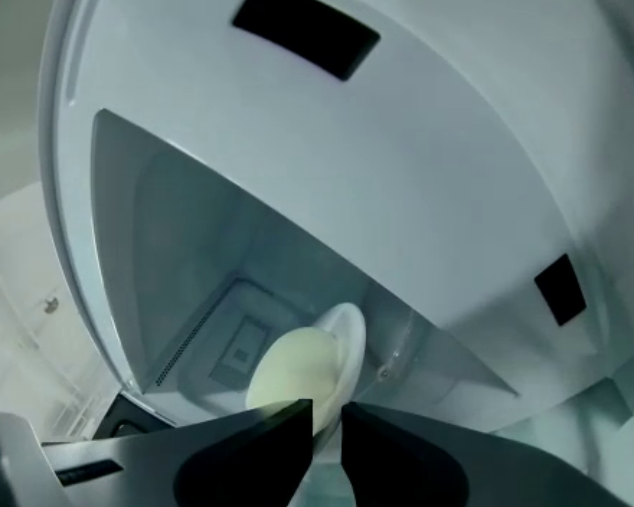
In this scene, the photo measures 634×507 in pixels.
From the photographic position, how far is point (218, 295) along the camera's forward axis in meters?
0.331

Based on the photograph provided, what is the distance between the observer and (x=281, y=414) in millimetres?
74

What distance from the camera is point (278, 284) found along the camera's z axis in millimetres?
401

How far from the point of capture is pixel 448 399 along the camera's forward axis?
0.087m

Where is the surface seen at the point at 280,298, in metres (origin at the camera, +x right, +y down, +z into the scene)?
(-0.070, 0.085, 0.402)

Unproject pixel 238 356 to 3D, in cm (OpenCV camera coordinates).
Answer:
(-12.6, 15.7, 30.7)

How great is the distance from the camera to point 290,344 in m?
0.135

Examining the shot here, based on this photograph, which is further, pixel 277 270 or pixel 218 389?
pixel 277 270

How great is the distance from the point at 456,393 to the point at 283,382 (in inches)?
4.04

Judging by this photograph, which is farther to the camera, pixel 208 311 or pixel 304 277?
pixel 304 277

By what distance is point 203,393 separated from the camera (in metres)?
0.232

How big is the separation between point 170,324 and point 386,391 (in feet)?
0.790

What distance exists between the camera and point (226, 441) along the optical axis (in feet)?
0.164

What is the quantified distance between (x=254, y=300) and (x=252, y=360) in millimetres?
112

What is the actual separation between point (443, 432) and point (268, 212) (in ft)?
1.064

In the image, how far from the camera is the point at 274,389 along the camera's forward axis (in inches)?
4.82

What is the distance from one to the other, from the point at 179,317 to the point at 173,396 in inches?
3.84

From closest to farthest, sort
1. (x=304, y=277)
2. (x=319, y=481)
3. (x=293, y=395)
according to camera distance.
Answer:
(x=293, y=395)
(x=319, y=481)
(x=304, y=277)

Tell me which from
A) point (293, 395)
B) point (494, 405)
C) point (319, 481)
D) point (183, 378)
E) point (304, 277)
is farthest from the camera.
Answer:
point (304, 277)

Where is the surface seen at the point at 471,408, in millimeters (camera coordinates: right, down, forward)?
(78, 75, 76)

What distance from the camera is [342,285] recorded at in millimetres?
364

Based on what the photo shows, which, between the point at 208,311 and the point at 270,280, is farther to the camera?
the point at 270,280
